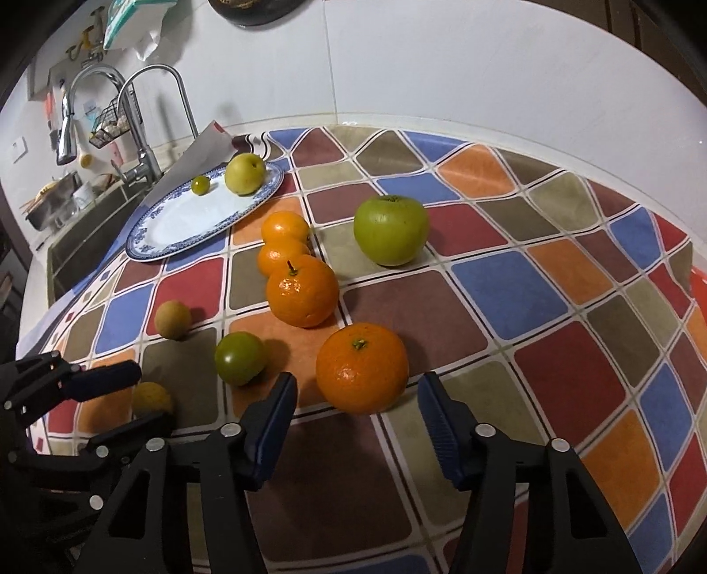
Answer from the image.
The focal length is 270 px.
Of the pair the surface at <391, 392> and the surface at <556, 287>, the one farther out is the surface at <556, 287>.
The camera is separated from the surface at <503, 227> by 211 mm.
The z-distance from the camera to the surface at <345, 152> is 324 mm.
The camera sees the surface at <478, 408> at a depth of 118 mm.
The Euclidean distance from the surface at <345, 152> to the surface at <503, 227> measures 228 mm.
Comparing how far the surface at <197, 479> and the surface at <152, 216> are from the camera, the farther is the surface at <152, 216>.
